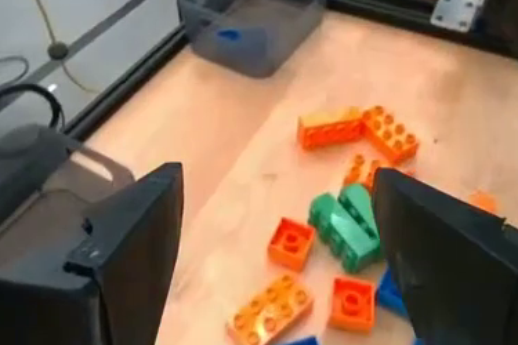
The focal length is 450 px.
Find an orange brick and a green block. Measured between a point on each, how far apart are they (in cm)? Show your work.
Orange brick: at (281, 305), depth ≈ 34.4 cm
Green block: at (351, 243), depth ≈ 36.8 cm
Difference across the image ≈ 7.3 cm
Depth difference = 36.8 - 34.4 = 2.4 cm
Total distance = sqrt(difference across the image^2 + depth difference^2) = sqrt(7.3^2 + 2.4^2) = 7.7 cm
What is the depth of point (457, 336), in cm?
7.3
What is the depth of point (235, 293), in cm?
37.3
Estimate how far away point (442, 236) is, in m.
0.076
